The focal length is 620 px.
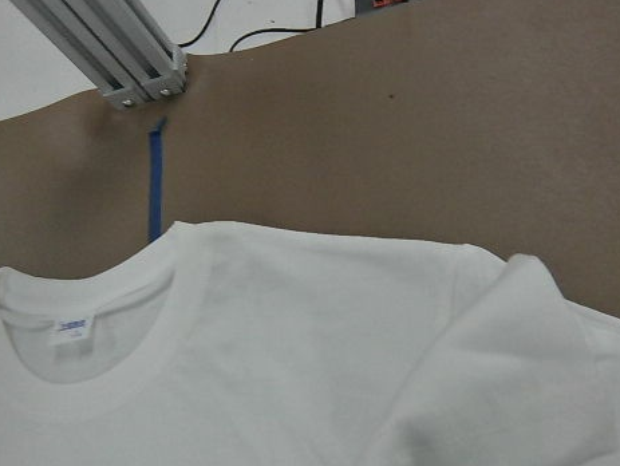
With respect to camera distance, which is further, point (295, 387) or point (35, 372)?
point (35, 372)

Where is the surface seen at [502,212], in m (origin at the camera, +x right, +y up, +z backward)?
(0.118, 0.013, -0.378)

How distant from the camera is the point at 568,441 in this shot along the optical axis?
0.223 metres

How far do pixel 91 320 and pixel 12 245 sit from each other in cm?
10.8

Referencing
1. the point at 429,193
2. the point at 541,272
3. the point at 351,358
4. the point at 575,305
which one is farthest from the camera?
the point at 429,193

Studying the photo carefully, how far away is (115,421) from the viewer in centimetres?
40.1

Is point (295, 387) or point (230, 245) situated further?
point (230, 245)

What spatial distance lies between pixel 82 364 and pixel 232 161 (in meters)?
0.175

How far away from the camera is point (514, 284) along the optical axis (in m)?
0.236

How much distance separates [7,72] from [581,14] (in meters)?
0.632

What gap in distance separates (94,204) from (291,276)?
17.7 centimetres

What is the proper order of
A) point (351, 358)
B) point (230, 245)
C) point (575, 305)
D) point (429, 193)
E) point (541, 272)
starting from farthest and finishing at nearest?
point (230, 245), point (429, 193), point (351, 358), point (575, 305), point (541, 272)

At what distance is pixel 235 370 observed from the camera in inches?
15.37

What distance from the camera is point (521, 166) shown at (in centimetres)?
38.5

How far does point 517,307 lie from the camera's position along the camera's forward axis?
0.750ft

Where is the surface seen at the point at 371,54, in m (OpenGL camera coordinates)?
(0.046, 0.132, -0.453)

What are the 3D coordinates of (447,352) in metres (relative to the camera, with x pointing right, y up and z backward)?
(0.048, -0.042, -0.218)

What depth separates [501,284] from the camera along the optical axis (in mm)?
238

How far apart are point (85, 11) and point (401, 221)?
250 mm

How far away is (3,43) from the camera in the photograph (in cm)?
75.6

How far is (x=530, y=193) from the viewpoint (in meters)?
0.377

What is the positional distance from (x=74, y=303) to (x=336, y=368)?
200mm
